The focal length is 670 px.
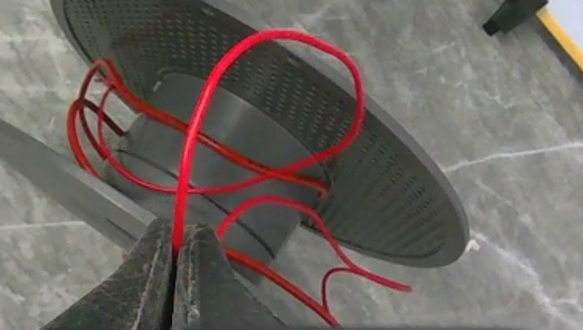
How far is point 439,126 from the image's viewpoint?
43.6 cm

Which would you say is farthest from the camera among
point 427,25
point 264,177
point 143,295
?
point 427,25

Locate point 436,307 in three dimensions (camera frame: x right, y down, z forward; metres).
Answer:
(0.086, 0.086, 0.421)

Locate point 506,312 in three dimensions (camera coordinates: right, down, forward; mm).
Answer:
(131, 91, 437)

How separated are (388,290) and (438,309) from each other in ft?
0.113

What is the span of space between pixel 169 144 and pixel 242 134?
0.089 ft

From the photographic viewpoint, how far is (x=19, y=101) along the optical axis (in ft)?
1.150

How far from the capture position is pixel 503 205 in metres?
0.445

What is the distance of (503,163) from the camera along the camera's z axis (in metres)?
0.448

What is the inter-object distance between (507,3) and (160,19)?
28.6 centimetres

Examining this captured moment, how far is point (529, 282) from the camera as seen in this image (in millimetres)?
445

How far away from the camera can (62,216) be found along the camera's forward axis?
13.97 inches

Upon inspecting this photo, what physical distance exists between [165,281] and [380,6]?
355mm

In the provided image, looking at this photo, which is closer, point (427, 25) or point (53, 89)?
point (53, 89)

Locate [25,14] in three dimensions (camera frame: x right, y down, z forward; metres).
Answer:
(-0.148, -0.084, 0.358)

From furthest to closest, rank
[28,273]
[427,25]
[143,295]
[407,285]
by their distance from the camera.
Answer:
[427,25] → [407,285] → [28,273] → [143,295]

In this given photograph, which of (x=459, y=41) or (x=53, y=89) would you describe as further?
(x=459, y=41)

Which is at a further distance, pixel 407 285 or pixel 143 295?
pixel 407 285

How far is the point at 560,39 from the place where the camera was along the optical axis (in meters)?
0.445

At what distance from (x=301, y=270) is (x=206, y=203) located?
0.169 meters

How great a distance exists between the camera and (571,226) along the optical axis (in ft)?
1.506

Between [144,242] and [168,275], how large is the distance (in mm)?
16

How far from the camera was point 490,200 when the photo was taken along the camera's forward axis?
17.40 inches
